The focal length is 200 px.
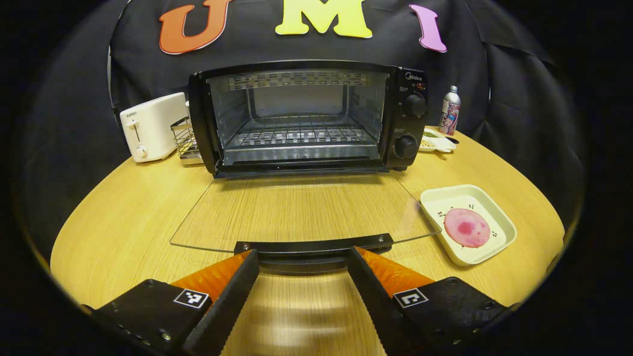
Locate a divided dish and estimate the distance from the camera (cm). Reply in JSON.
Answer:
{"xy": [434, 144], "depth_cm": 36.1}

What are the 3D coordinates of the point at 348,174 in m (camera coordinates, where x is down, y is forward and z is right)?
(-0.007, 0.292, 0.049)

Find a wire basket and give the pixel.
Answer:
[187, 141]

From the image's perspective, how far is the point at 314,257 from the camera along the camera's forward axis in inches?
5.88

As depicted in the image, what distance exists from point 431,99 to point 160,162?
0.918 meters

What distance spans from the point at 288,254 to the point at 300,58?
1.969 feet

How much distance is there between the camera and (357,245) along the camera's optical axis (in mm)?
153

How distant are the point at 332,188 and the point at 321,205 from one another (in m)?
0.040

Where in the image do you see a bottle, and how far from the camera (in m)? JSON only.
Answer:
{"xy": [450, 112], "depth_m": 0.419}

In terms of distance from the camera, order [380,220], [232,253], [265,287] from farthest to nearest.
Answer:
[380,220], [232,253], [265,287]

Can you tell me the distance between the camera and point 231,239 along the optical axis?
182 millimetres

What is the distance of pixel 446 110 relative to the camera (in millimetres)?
429

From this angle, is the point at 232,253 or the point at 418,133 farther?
the point at 418,133

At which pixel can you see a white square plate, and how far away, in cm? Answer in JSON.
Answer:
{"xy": [440, 196], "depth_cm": 23.1}

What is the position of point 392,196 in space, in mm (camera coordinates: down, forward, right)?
(29, 249, 104)

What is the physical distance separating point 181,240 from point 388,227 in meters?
0.239

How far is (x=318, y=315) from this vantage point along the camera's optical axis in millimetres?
117

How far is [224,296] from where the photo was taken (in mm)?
73

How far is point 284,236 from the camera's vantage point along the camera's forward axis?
191 millimetres

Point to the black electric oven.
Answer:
(308, 117)

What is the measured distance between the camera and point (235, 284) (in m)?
0.089

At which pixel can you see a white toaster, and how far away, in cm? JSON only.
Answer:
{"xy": [152, 126], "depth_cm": 28.1}

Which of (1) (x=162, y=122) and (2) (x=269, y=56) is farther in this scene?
(2) (x=269, y=56)
